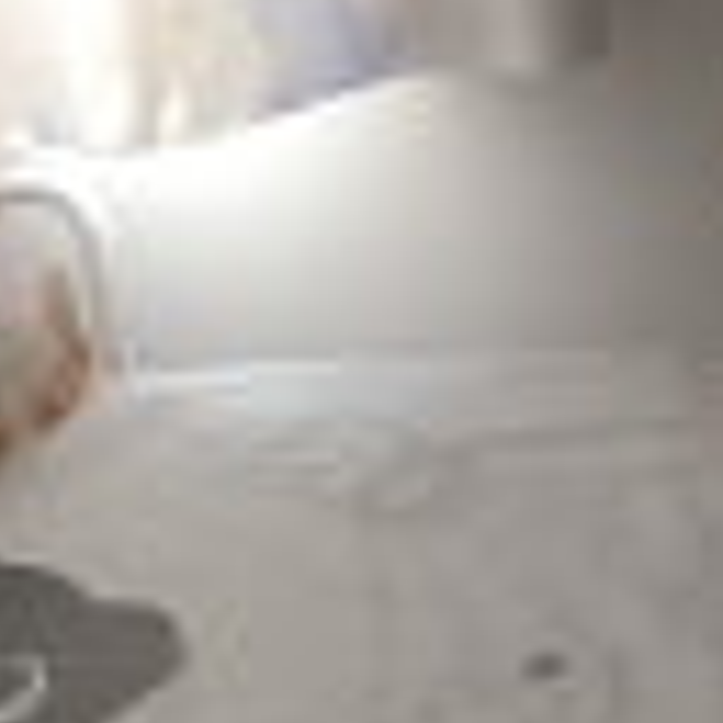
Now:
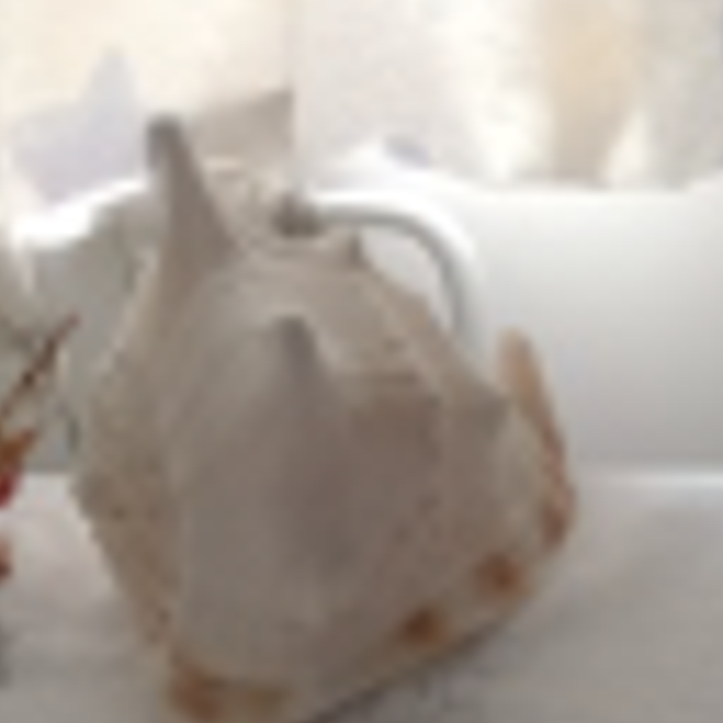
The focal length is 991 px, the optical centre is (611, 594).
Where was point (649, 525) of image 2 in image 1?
[129, 408]
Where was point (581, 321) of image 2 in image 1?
[205, 276]
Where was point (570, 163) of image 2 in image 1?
[145, 130]
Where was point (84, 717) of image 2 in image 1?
out of view
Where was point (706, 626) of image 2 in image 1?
[115, 476]
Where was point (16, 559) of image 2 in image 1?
out of view
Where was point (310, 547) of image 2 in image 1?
out of view
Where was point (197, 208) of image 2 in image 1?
out of view
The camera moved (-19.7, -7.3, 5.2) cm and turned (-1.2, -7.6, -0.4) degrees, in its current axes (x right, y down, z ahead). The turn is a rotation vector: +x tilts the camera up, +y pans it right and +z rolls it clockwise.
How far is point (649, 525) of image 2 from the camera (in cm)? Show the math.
In image 1: (129, 408)
Lens distortion: too large to triangulate
Estimated depth: about 42.0 cm
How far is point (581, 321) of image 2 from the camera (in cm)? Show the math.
In image 1: (205, 276)
Lens distortion: too large to triangulate
Estimated depth: about 66.9 cm
